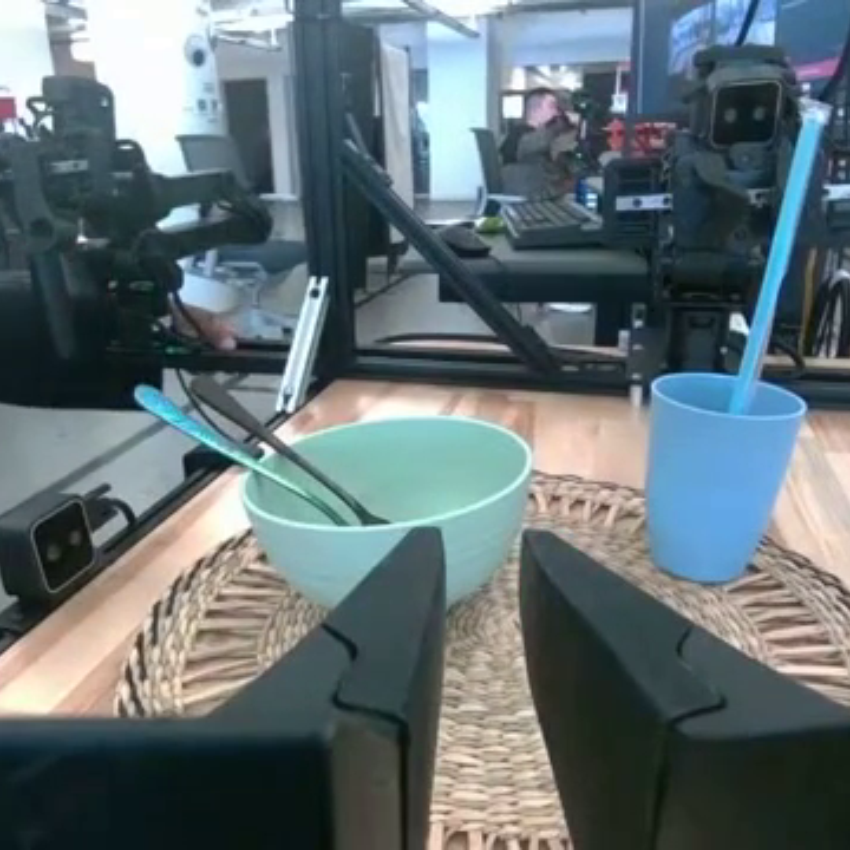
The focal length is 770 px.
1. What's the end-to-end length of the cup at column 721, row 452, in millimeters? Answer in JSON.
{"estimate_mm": 119}
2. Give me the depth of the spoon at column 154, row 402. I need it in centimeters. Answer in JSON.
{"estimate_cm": 41.1}
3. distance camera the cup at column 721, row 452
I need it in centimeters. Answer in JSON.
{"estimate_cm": 38.9}
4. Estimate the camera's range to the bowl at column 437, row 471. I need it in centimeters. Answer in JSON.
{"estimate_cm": 45.5}
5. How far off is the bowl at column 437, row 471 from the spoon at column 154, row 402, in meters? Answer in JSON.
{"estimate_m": 0.164}
